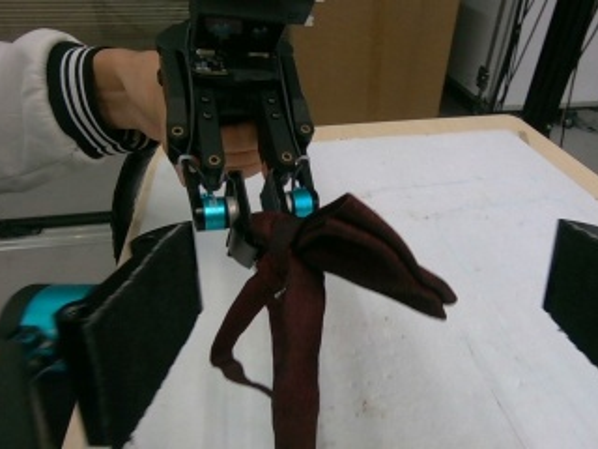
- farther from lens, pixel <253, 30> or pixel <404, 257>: pixel <253, 30>
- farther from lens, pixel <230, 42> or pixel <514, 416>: pixel <514, 416>
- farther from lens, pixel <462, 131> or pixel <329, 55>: pixel <329, 55>
